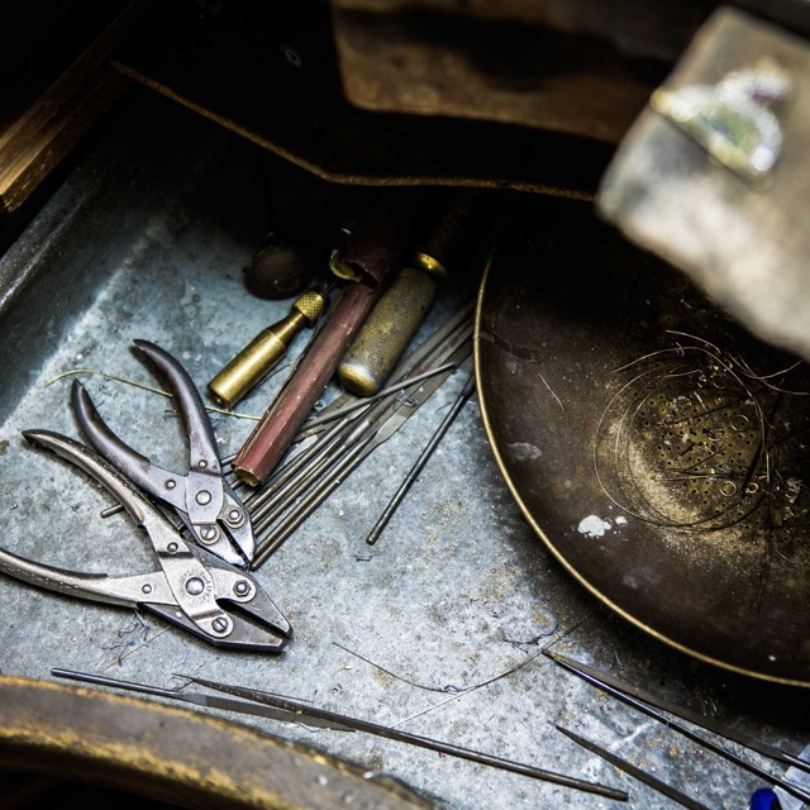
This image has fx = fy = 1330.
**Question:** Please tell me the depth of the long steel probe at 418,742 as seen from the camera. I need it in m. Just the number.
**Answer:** 0.53

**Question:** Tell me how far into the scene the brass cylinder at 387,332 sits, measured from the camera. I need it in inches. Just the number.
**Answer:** 23

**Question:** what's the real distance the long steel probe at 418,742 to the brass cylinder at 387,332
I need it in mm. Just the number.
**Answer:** 176

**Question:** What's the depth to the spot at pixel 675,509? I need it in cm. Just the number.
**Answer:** 57

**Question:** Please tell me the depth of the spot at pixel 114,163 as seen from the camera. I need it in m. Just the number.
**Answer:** 0.58

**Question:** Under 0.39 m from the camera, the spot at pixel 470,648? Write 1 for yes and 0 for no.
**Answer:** 0

